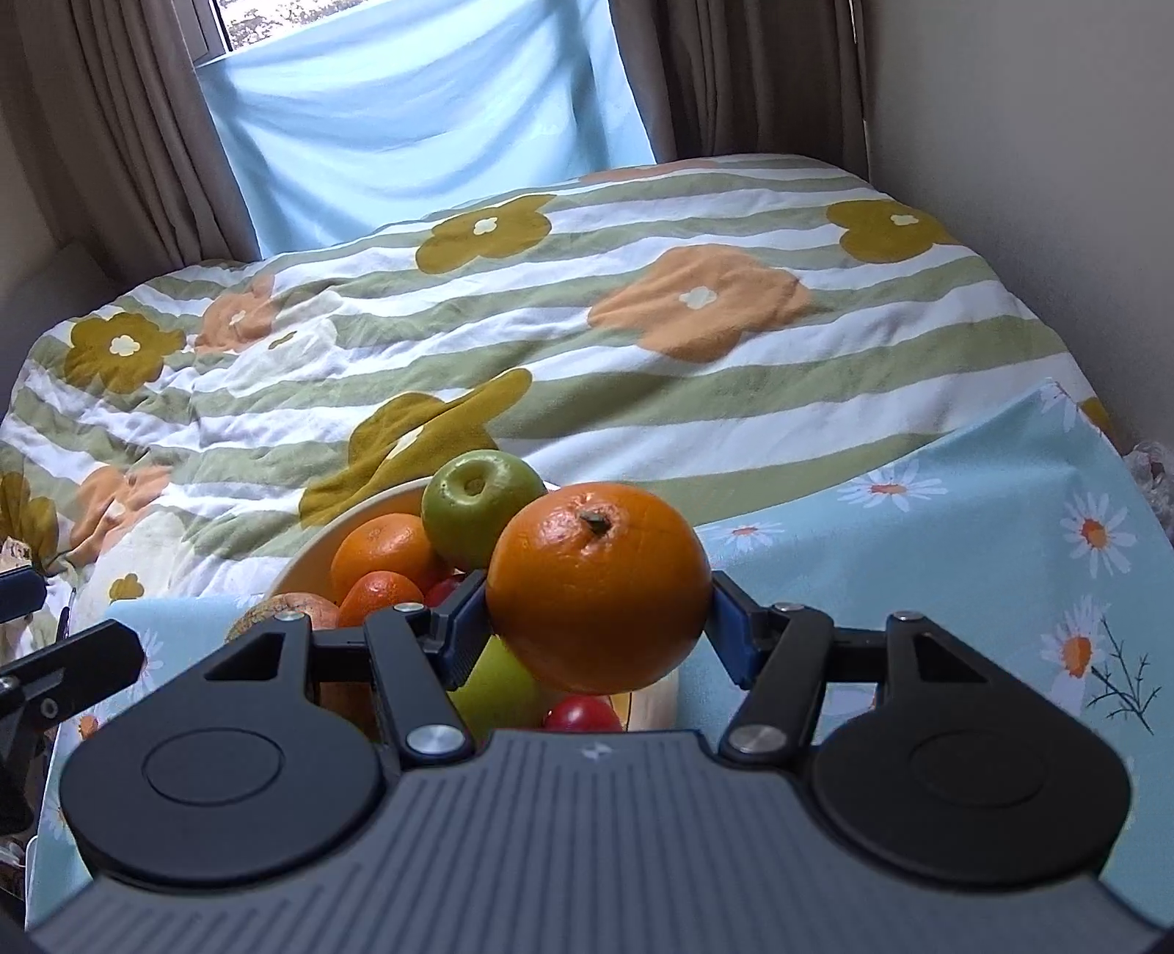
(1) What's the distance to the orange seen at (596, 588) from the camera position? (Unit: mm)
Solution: Close to 112 mm.
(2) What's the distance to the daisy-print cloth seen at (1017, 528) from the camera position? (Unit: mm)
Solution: Close to 214 mm.
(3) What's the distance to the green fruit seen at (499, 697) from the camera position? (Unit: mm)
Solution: Close to 170 mm.
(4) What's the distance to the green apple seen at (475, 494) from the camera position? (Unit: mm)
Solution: Close to 207 mm.
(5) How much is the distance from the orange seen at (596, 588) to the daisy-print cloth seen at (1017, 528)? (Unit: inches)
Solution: It comes to 9.3 in.
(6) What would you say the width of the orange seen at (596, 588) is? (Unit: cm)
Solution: 5.0 cm wide.
